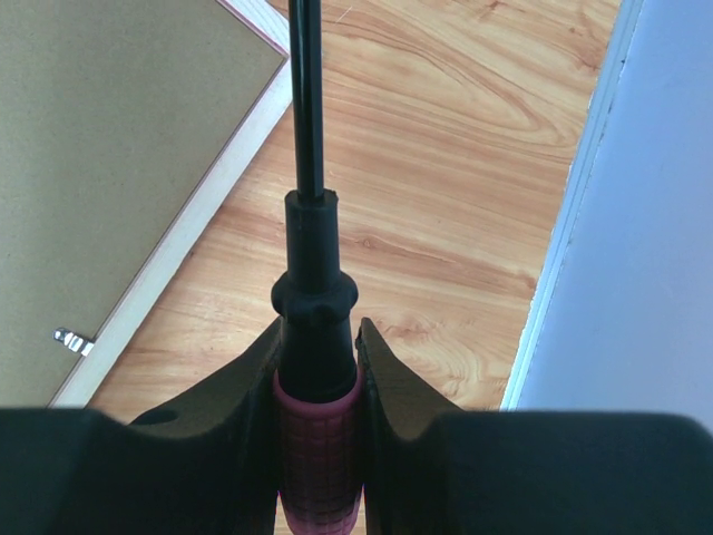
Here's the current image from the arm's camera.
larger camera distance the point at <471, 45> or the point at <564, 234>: the point at <564, 234>
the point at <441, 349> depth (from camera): 35 centimetres
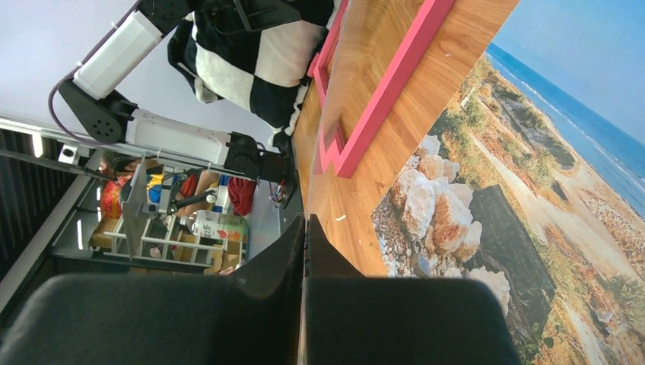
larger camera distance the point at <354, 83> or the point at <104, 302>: the point at <354, 83>
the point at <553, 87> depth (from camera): 19 centimetres
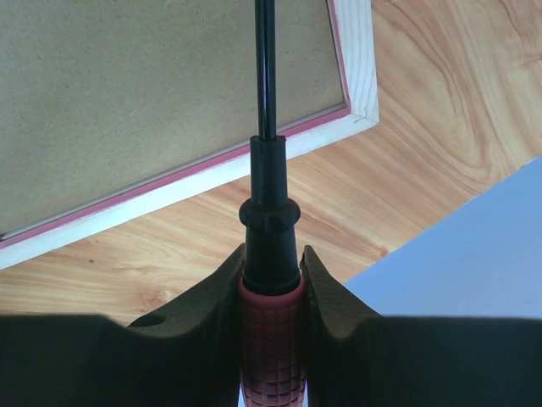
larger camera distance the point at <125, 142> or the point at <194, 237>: the point at <194, 237>
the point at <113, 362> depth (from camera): 3 centimetres
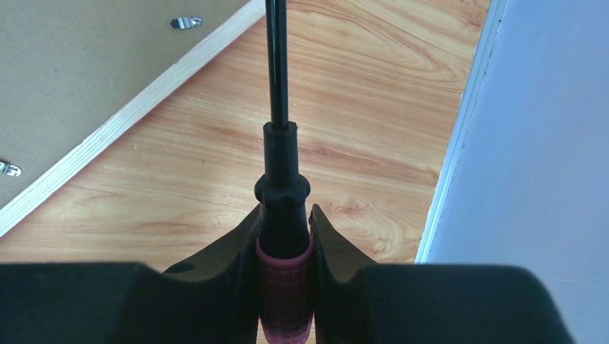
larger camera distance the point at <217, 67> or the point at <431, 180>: the point at <431, 180>
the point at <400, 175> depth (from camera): 33 centimetres
